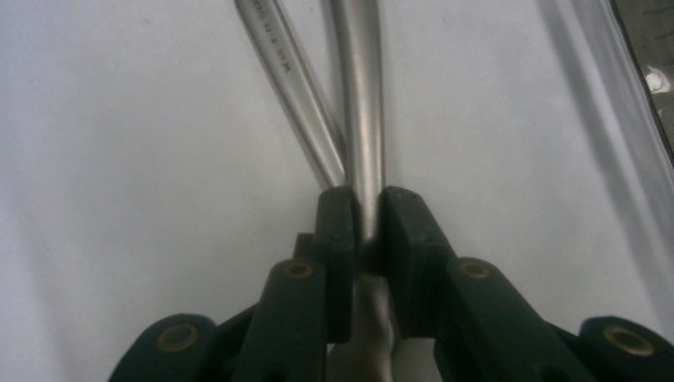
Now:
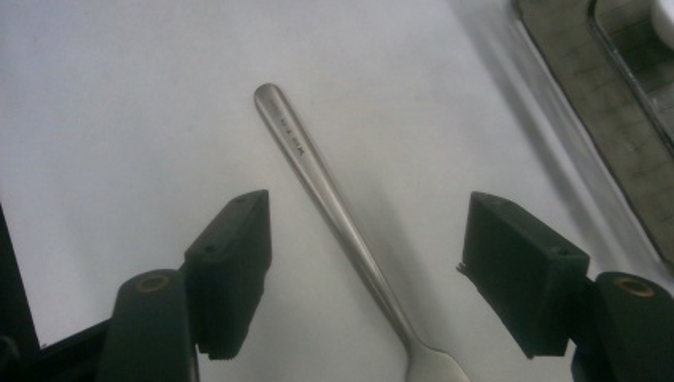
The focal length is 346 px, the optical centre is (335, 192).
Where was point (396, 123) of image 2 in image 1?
[414, 48]
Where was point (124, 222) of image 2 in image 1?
[43, 133]
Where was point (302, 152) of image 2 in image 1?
[289, 68]
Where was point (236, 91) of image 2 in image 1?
out of view
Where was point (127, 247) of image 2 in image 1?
[45, 168]
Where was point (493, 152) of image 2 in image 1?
[528, 99]
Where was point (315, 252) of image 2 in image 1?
[295, 198]
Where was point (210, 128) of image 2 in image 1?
[171, 22]
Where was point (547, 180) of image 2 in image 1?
[586, 142]
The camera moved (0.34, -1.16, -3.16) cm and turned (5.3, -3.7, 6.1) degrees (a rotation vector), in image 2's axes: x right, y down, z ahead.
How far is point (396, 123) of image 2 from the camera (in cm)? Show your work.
Match in image 1: (414, 48)
Lens distortion: small
With the camera's turn undone = (414, 48) rotated by (-5.3, 3.7, -6.1) degrees = (421, 74)
Parallax in y = 74 - 123 = -49 px
Pixels from centre = 74 - 192 = -118 px
Depth = (focal length * move down - pixels from centre * move ahead) / parallax = (346 * (-1.16) - (-118) * (-3.16)) / (-49) = (-401.36 - 372.88) / (-49) = -774.24 / (-49) = 15.8 cm
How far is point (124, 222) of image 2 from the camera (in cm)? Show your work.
Match in image 1: (43, 133)
Lens distortion: small
With the camera's turn undone = (43, 133) rotated by (-5.3, 3.7, -6.1) degrees = (79, 196)
Parallax in x = 79 - 124 = -45 px
Pixels from centre = 79 - 335 = -256 px
Depth = (focal length * move right - pixels from centre * move ahead) / parallax = (346 * 0.34 - (-256) * (-3.16)) / (-45) = (117.64 - 808.96) / (-45) = -691.32 / (-45) = 15.4 cm
